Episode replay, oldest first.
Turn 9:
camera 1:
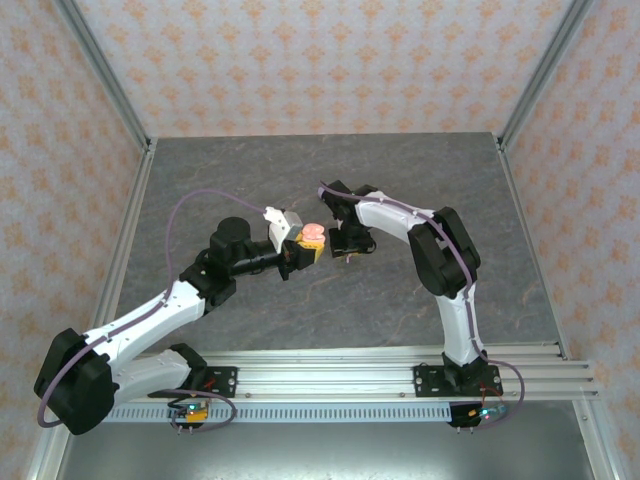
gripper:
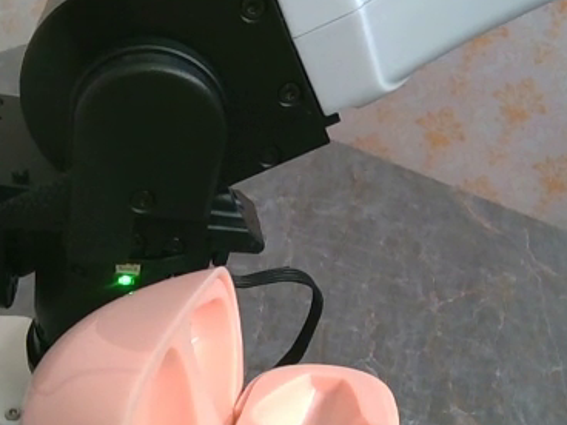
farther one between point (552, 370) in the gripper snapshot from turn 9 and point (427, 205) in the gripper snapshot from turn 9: point (427, 205) in the gripper snapshot from turn 9
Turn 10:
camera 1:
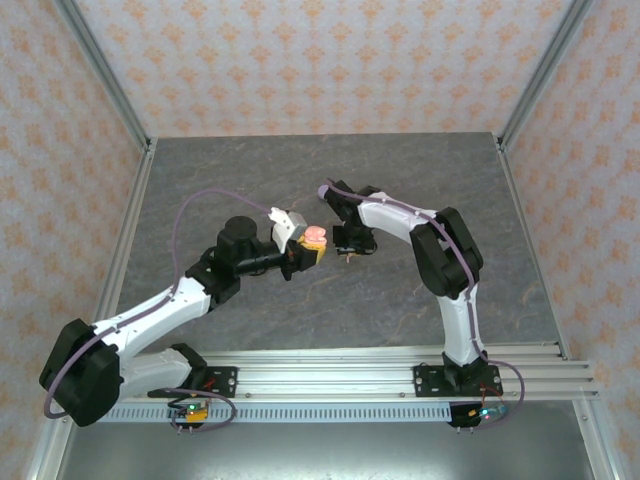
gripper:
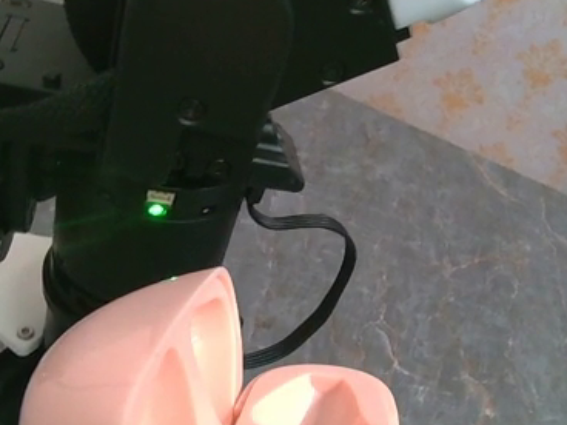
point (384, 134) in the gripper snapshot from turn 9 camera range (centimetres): 74.6
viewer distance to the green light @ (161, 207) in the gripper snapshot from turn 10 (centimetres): 16.2
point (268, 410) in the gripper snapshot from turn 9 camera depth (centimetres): 7.8
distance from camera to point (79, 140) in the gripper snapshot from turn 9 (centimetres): 13.3
